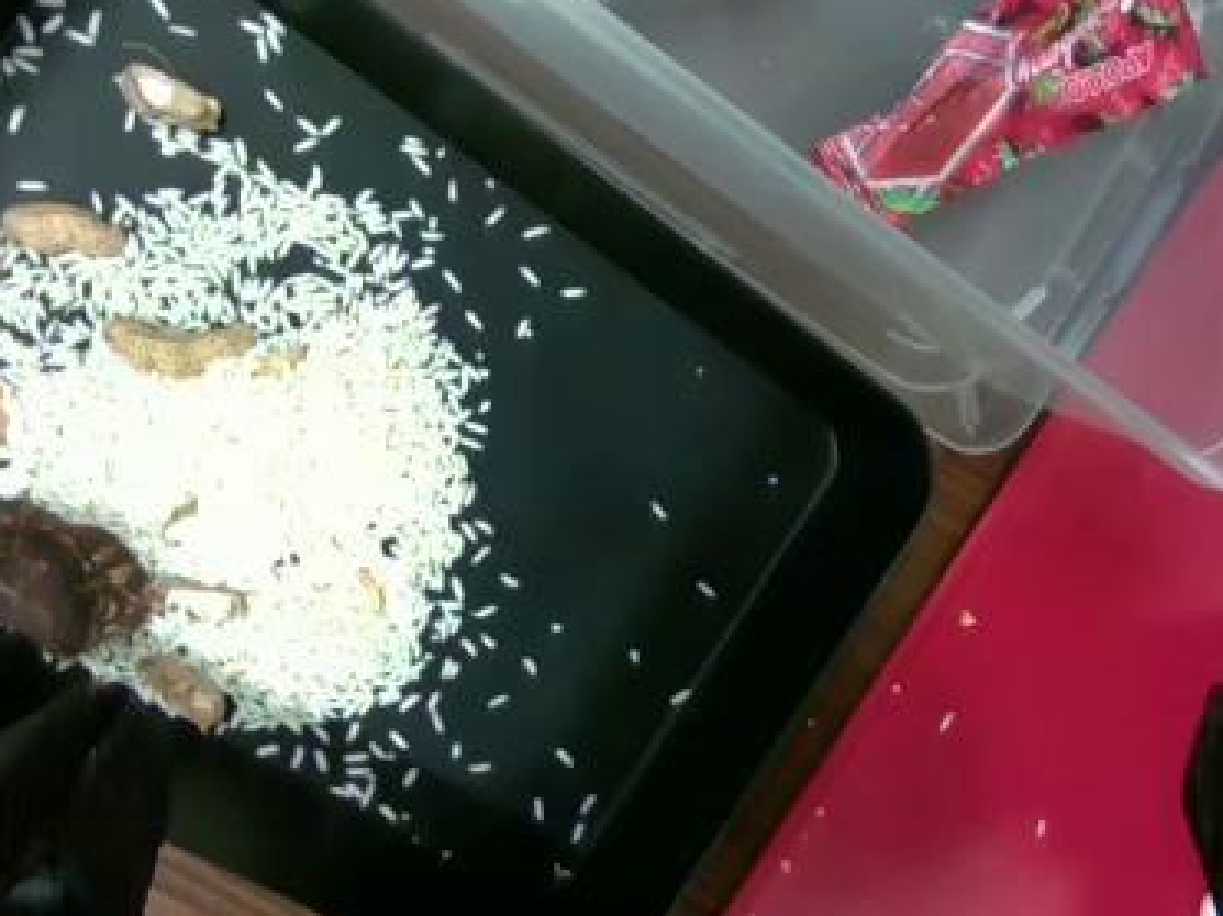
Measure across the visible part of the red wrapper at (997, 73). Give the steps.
Real size ≈ 4.3 cm
Edges: (971, 21), (1037, 154)
Size in the image = √((1037 - 971)² + (154 - 21)²) = 148 px
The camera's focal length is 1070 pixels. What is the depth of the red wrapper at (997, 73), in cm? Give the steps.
Distance from the camera = focal length × real size / size in the image = 1070 × 4.3 / 148 = 31.1 cm
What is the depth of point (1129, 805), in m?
0.368
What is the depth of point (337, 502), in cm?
28.6
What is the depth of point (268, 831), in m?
0.280
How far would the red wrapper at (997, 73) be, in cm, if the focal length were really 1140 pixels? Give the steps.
Distance from the camera = focal length × real size / size in the image = 1140 × 4.3 / 148 = 33.1 cm
